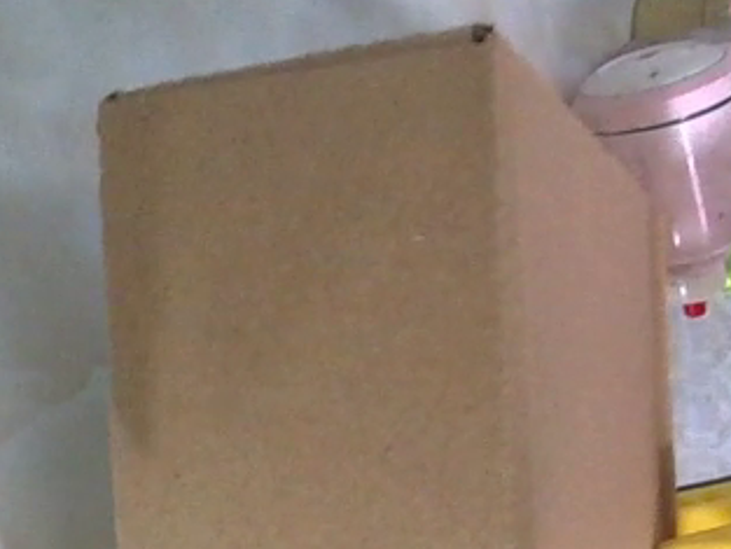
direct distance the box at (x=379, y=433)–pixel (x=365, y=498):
8 millimeters
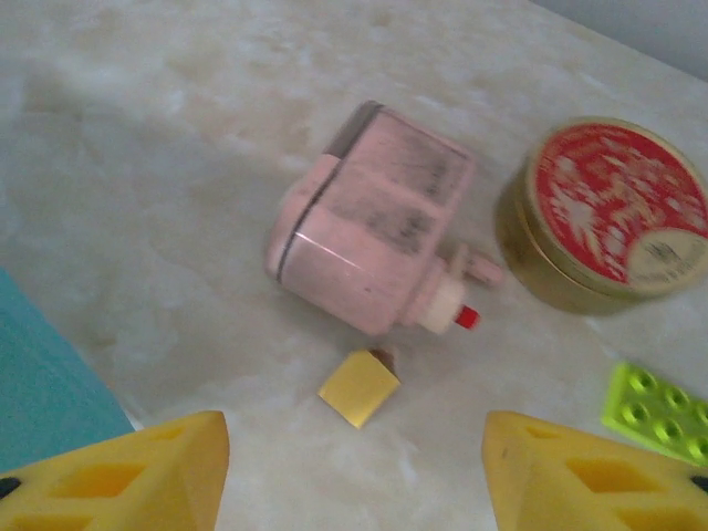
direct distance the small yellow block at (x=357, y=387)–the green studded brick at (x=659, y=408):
141 millimeters
